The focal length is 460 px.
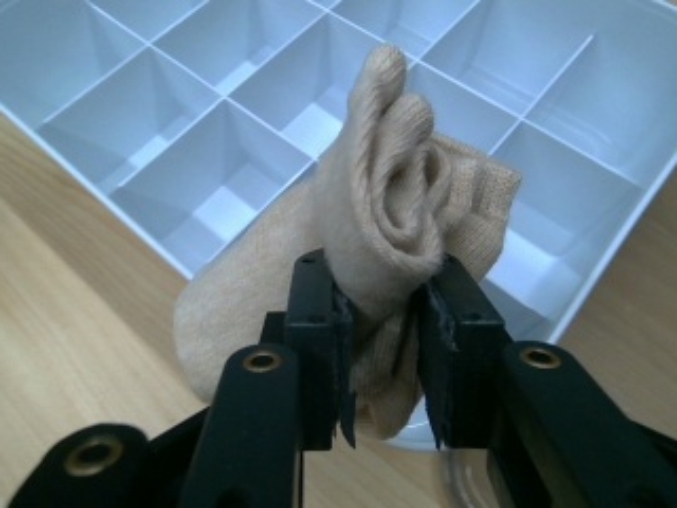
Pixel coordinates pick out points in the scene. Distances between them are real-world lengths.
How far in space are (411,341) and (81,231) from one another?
0.245 metres

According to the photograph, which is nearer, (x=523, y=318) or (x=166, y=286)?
(x=523, y=318)

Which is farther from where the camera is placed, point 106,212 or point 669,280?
point 106,212

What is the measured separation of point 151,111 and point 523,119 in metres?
0.211

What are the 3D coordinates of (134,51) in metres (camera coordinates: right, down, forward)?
(-0.117, -0.115, 0.260)

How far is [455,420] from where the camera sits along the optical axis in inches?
2.92

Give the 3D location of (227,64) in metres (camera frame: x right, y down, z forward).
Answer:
(-0.074, -0.127, 0.306)

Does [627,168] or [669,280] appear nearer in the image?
[669,280]

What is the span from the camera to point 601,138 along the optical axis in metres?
0.275

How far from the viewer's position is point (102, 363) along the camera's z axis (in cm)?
23.9

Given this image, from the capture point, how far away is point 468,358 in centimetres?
7.2

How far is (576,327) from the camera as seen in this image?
0.233 meters

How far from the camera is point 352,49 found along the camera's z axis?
0.269 m

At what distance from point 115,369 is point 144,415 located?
30 millimetres

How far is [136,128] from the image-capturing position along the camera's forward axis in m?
0.275

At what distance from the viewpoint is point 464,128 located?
24.8 cm

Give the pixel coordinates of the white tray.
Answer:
[669, 128]

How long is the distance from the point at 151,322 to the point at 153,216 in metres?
0.057
